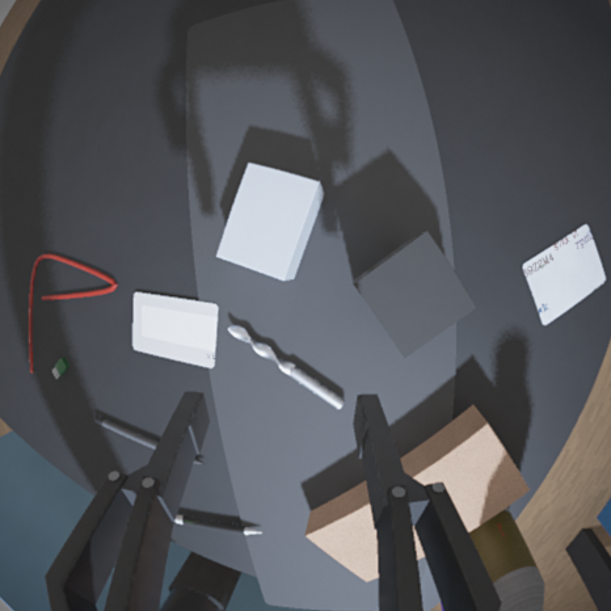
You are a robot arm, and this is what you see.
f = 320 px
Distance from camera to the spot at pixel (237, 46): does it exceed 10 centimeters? Yes
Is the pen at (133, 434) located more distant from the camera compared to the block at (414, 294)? Yes
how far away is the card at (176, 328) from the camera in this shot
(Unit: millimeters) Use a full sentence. From where the picture was taken, the card at (176, 328) is about 252 millimeters away.
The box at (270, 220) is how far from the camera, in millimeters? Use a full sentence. The distance from the camera to the box at (270, 220) is 195 millimeters.
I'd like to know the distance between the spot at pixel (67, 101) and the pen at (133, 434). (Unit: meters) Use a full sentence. Going straight from the spot at pixel (67, 101) to the pen at (133, 434) covers 0.403 meters.
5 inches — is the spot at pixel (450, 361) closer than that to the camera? No
